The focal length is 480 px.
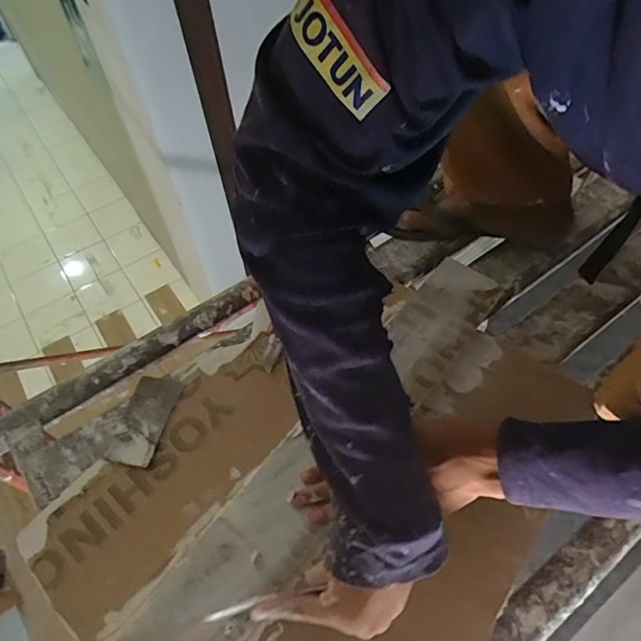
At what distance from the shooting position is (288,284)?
0.975 ft

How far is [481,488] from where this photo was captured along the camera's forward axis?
38.9cm

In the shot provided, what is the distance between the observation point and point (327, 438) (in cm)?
32.3

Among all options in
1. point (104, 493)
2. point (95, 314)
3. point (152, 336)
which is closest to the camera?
point (104, 493)

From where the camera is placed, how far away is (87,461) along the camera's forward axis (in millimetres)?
518

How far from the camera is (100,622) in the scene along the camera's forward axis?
425 millimetres

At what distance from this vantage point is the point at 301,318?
0.980ft

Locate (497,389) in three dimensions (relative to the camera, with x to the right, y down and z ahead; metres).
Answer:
(0.197, 0.077, 0.532)

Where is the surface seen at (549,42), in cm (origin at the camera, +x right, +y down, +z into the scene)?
(12.1, -14.7, 25.3)

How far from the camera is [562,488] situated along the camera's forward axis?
35.2cm

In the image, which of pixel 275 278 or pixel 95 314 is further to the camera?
pixel 95 314

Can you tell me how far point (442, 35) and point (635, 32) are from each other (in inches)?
3.54

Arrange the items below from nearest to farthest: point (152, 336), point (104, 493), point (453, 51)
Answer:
point (453, 51), point (104, 493), point (152, 336)

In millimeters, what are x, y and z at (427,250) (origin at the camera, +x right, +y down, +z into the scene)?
(148, -97, 663)

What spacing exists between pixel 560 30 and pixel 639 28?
3.5cm

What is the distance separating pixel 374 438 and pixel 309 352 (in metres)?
0.07

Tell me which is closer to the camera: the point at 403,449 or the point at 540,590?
the point at 403,449

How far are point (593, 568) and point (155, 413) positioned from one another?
46.6cm

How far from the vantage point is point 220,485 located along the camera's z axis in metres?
0.49

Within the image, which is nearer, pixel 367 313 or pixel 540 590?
pixel 367 313

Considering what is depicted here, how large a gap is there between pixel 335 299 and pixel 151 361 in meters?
0.39

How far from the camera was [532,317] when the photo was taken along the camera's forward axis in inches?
23.48

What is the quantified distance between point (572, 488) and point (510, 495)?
0.156ft
